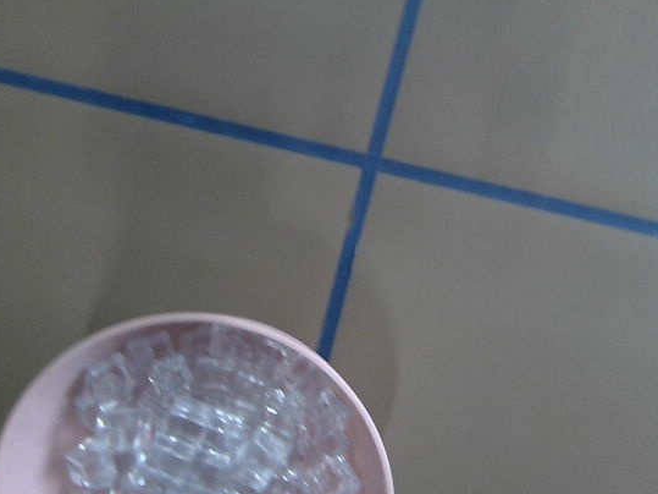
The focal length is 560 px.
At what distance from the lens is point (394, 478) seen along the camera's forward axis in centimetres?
38.2

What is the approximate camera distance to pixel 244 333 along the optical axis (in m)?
0.325

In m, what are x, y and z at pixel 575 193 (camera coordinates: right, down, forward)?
(0.160, -0.035, 0.365)

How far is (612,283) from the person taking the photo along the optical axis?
0.370 m

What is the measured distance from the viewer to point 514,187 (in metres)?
0.365

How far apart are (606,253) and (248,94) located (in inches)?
10.03

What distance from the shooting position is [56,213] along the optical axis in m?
0.369

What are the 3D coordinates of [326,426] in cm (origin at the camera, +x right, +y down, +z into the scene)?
(-0.1, 10.6, 33.3)

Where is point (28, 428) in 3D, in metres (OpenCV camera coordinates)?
(-0.156, 0.094, 0.295)

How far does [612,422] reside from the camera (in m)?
0.378

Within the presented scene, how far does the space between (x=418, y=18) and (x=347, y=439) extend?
0.864ft

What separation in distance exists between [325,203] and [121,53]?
0.160m

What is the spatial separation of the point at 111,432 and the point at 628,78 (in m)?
0.380

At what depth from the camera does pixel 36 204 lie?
1.209ft

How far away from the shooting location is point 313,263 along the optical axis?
370mm

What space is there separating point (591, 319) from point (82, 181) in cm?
34.5

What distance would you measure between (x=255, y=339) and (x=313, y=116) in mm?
145

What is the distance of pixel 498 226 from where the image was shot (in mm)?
367
